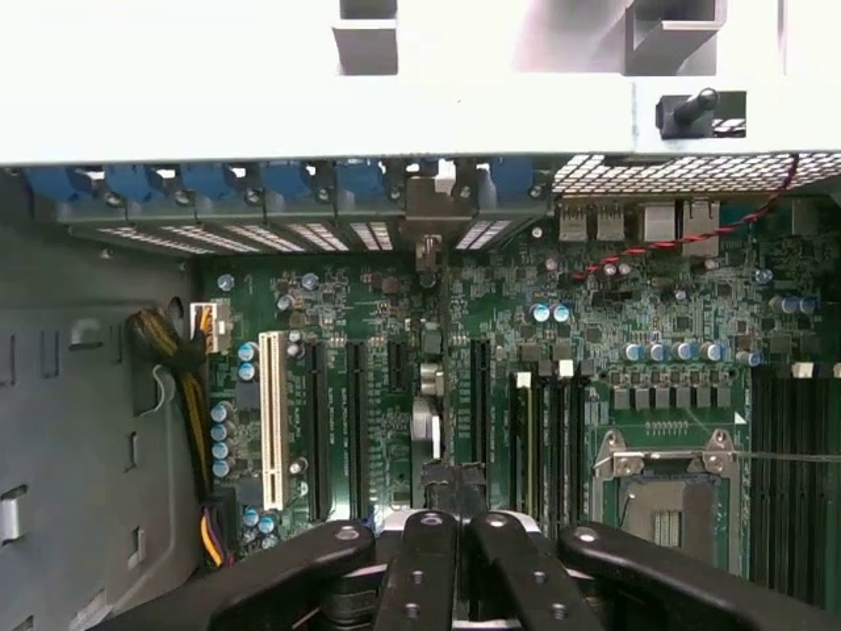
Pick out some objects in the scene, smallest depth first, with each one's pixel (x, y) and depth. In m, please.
- blue plastic clip: [62, 184], 0.136 m
- blue plastic clip: [137, 183], 0.137 m
- blue plastic clip: [213, 180], 0.138 m
- blue plastic clip: [285, 178], 0.138 m
- blue plastic clip: [511, 176], 0.141 m
- beige expansion slot: [272, 345], 0.246 m
- blue capacitor: [247, 351], 0.253 m
- blue capacitor: [246, 371], 0.253 m
- blue capacitor: [220, 413], 0.253 m
- blue capacitor: [220, 450], 0.253 m
- blue capacitor: [221, 468], 0.254 m
- blue capacitor: [560, 313], 0.254 m
- black memory slot: [317, 413], 0.254 m
- blue capacitor: [250, 518], 0.255 m
- blue capacitor: [266, 525], 0.256 m
- black memory slot: [557, 395], 0.258 m
- green motherboard: [655, 396], 0.258 m
- black memory slot: [481, 426], 0.259 m
- black memory slot: [359, 497], 0.260 m
- black memory slot: [578, 468], 0.261 m

